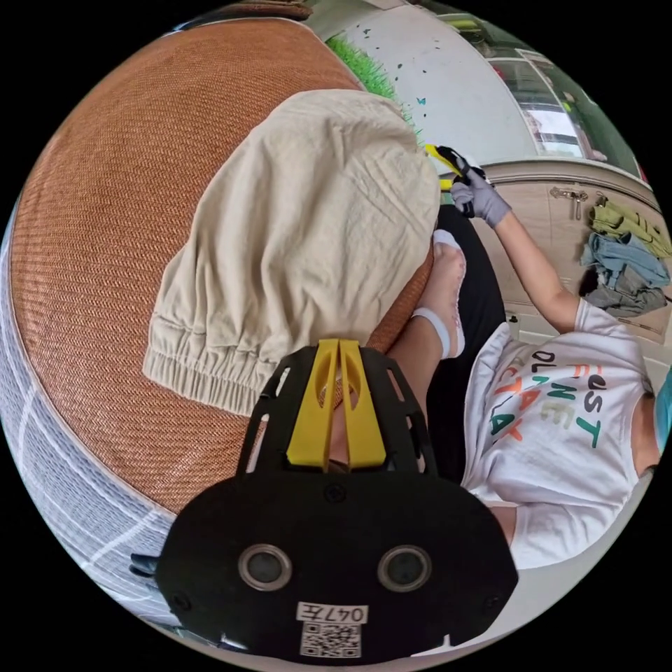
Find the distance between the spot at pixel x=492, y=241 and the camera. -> 111.4 centimeters.
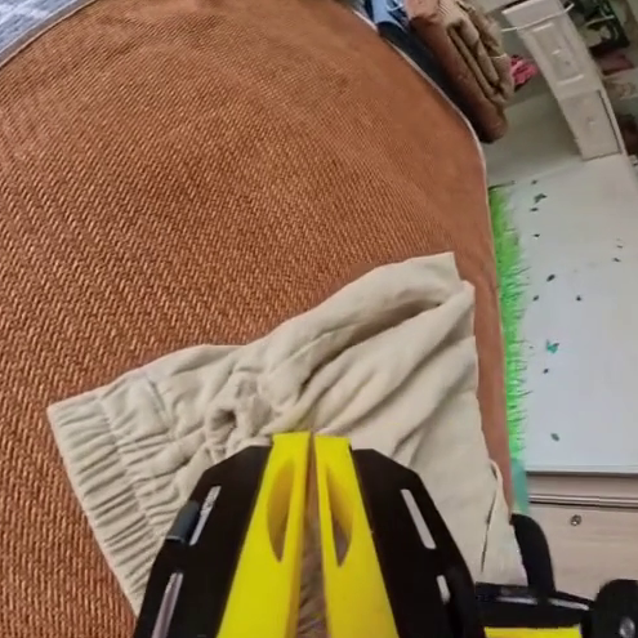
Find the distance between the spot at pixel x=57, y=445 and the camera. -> 15.6 centimeters.
